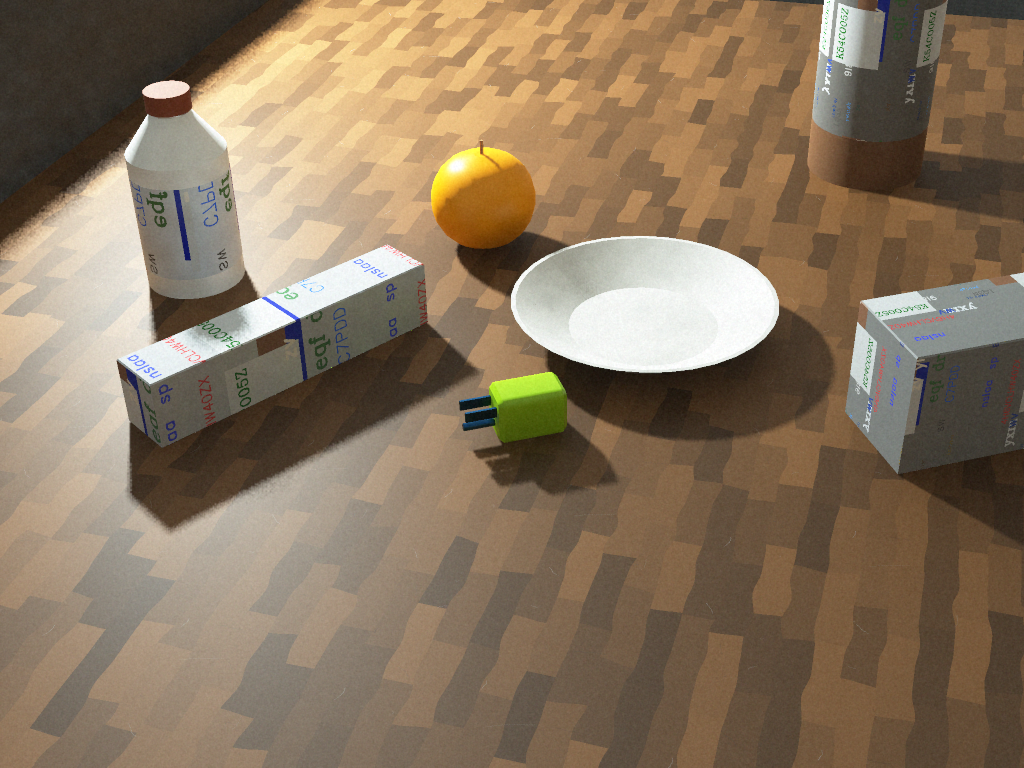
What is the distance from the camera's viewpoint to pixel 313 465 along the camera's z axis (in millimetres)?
798

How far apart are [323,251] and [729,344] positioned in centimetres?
31.1

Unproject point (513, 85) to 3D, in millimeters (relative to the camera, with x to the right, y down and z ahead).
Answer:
(1, -268, 1261)

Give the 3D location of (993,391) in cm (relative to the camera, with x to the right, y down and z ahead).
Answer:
(26.3, 0.4, 76.5)

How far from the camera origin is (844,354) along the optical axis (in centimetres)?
88.3

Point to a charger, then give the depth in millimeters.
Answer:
(520,408), 798 millimeters

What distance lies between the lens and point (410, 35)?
1.373 metres

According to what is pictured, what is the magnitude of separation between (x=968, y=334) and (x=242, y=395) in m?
0.417

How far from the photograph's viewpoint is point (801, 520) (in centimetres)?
74.9

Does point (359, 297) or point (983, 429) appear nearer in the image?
point (983, 429)

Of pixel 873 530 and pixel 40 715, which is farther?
pixel 873 530

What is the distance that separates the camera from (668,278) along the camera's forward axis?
0.951 meters

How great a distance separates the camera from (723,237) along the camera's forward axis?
3.330ft

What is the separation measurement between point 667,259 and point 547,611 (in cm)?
34.0

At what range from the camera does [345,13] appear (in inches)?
56.29

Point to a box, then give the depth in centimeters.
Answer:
(271,344), 83.9 centimeters

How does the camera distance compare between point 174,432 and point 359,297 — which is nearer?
point 174,432

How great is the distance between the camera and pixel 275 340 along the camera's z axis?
0.840 meters

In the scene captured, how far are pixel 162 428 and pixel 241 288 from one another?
0.184 m
